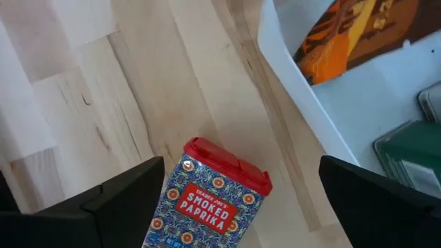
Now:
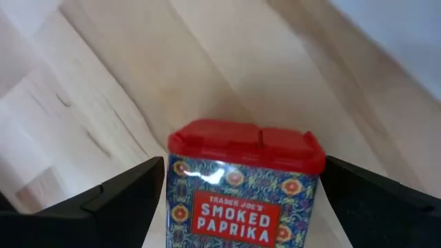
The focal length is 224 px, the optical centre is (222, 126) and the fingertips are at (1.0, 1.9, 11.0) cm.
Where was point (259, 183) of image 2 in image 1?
[231, 191]
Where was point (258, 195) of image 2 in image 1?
[227, 198]
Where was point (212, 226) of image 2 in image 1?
[190, 209]
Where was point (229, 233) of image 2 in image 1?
[199, 217]
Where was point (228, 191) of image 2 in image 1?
[210, 189]
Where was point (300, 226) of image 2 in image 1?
[244, 224]
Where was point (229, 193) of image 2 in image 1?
[210, 191]
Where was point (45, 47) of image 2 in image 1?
[86, 59]
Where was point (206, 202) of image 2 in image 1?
[193, 192]
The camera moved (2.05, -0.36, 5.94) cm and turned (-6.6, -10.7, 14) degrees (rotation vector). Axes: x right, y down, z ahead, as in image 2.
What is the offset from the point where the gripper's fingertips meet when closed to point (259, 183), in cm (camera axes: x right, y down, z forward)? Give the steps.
Same point in image 1: (231, 191)
Lens distortion: small
With the camera's turn undone = (231, 191) rotated by (6.6, 10.7, -14) degrees = (285, 156)
Parallax in y = 156 − 183 = -27 px
Pixels from centre = 156 − 126 = 30 px
Depth = (focal length × move down − pixels from centre × move ahead) / parallax = (224 × (-0.36) − 30 × 5.94) / (-27) = (-80.64 − 178.2) / (-27) = -258.84 / (-27) = 9.6 cm
Right of the camera = (x − centre x) × depth / focal length = (259 − 222) × 9.6 / 224 = 1.6 cm
Down from the camera = (y − centre y) × depth / focal length = (183 − 126) × 9.6 / 224 = 2.4 cm
Offset = (right, down, depth) − fingertips = (1.6, 2.4, 9.6) − (1.0, 1.9, 11.0) = (0.6, 0.5, -1.4) cm
Between the fingers? yes
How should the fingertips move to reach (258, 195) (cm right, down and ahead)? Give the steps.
Same point in image 1: (227, 198)
Lens distortion: small
With the camera's turn undone = (227, 198) rotated by (6.6, 10.7, -14) degrees = (283, 164)
Parallax in y = 164 − 195 = -31 px
Pixels from centre = 164 − 126 = 38 px
Depth = (focal length × move down − pixels from centre × move ahead) / parallax = (224 × (-0.36) − 38 × 5.94) / (-31) = (-80.64 − 225.72) / (-31) = -306.36 / (-31) = 9.9 cm
Right of the camera = (x − centre x) × depth / focal length = (258 − 222) × 9.9 / 224 = 1.6 cm
Down from the camera = (y − centre y) × depth / focal length = (195 − 126) × 9.9 / 224 = 3.0 cm
Offset = (right, down, depth) − fingertips = (1.6, 3.0, 9.9) − (1.0, 1.9, 11.0) = (0.6, 1.1, -1.1) cm
Between the fingers? yes
